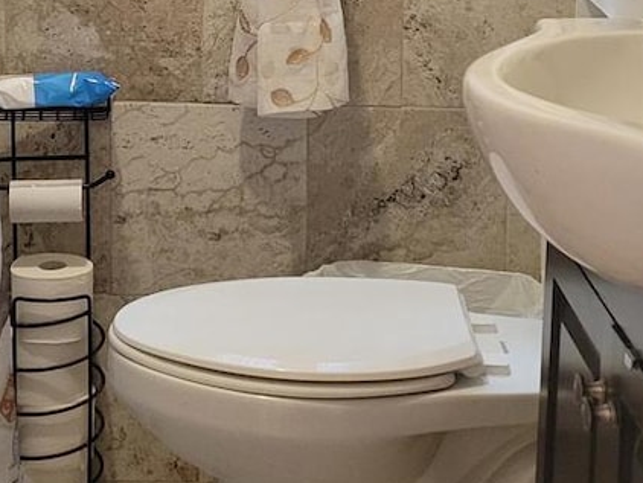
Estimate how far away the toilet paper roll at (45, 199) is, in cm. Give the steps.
Edges: (8, 202), (83, 201)
Physical size ≈ 11.0 cm
Size in pixels = √((83 − 8)² + (202 − 201)²) = 75 px
Focal length ≈ 1660 px
Distance = focal length × physical size / size in pixels = 1660 × 11.0 / 75 = 243.5 cm
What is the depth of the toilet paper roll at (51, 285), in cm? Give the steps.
Edges: (11, 288), (93, 288)
Physical size ≈ 12.1 cm
Size in pixels = 93 − 11 = 82 px
Distance = focal length × physical size / size in pixels = 1660 × 12.1 / 82 = 245.0 cm
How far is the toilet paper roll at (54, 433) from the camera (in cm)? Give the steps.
Edges: (19, 441), (89, 424)
Physical size ≈ 10.8 cm
Size in pixels = √((89 − 19)² + (441 − 424)²) = 72 px
Distance = focal length × physical size / size in pixels = 1660 × 10.8 / 72 = 249.0 cm
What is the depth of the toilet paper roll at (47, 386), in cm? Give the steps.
Edges: (16, 395), (89, 381)
Physical size ≈ 11.1 cm
Size in pixels = √((89 − 16)² + (395 − 381)²) = 74 px
Distance = focal length × physical size / size in pixels = 1660 × 11.1 / 74 = 249.0 cm
